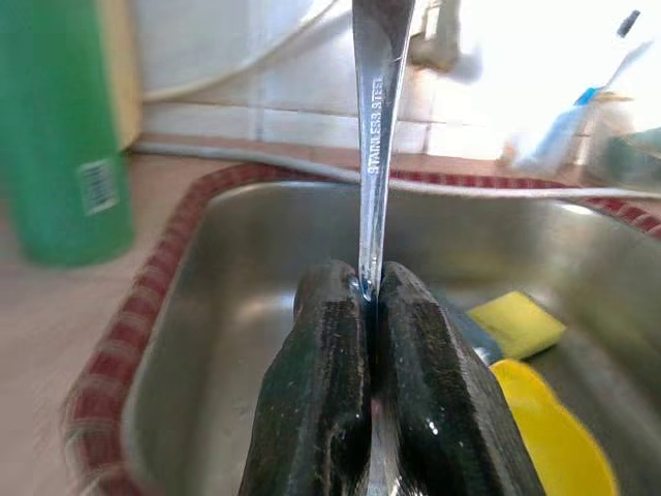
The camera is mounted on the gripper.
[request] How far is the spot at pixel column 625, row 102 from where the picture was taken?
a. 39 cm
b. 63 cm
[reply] a
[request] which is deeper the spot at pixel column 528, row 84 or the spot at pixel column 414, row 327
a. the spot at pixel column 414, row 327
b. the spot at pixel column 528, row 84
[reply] b
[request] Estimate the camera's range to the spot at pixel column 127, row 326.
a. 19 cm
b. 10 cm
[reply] a
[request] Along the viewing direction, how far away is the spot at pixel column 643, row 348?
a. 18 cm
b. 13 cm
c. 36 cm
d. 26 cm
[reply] c
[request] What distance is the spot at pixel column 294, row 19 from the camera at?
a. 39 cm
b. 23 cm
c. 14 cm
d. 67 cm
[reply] a
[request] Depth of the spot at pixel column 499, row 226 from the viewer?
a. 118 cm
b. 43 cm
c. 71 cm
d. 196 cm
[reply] b
